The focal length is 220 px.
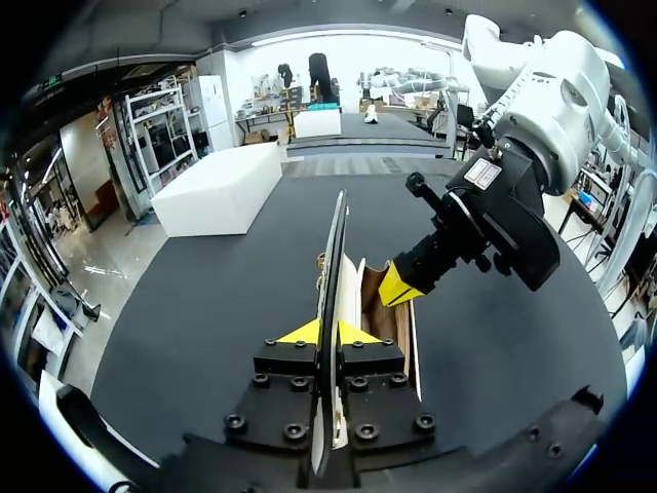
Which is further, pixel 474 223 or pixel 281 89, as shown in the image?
pixel 281 89

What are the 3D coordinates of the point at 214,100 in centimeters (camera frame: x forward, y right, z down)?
(358.3, -256.0, -325.3)

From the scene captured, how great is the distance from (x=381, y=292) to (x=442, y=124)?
4324 millimetres

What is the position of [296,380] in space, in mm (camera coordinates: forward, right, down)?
(69, -12, 50)

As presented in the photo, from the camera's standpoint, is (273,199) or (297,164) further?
(297,164)

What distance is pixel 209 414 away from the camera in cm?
21.0

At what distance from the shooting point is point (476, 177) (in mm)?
140

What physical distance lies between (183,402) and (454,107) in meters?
2.363

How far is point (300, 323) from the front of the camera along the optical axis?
33.9cm

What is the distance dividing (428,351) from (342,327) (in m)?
0.253

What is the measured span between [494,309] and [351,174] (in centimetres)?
65.9

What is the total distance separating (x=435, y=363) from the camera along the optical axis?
0.258 m

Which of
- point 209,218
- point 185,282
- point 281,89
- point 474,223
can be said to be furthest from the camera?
point 281,89

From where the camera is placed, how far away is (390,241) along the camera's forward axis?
47.5 cm

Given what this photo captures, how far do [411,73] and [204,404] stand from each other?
2051mm

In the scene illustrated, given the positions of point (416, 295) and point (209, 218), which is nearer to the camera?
point (416, 295)

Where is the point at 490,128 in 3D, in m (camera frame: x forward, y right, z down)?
(0.107, 0.116, -0.083)

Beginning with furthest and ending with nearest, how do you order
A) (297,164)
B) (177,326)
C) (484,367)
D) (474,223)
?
(297,164)
(177,326)
(484,367)
(474,223)

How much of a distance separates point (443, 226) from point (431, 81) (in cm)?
178.2

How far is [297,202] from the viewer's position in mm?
648

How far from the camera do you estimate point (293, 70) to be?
3.959 m

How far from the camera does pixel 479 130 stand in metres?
0.111

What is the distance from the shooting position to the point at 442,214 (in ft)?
0.495
